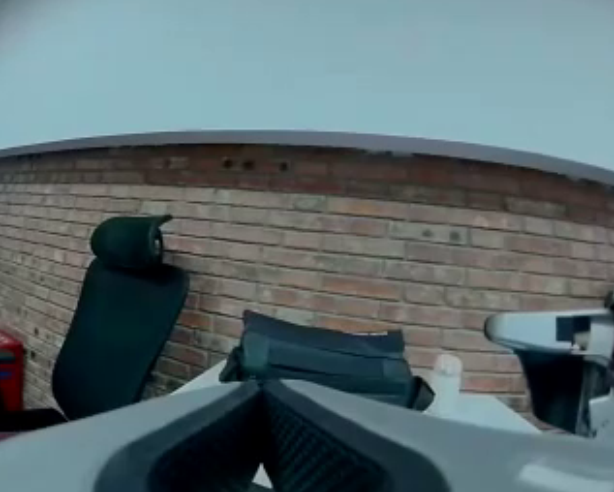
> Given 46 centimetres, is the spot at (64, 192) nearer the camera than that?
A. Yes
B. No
B
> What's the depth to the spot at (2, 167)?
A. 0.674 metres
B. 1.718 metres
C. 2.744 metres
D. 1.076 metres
D
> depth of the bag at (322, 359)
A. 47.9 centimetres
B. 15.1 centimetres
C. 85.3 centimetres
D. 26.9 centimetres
A
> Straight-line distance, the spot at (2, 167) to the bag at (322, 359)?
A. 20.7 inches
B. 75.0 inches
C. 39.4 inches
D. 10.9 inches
B
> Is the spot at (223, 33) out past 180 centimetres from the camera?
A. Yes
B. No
B
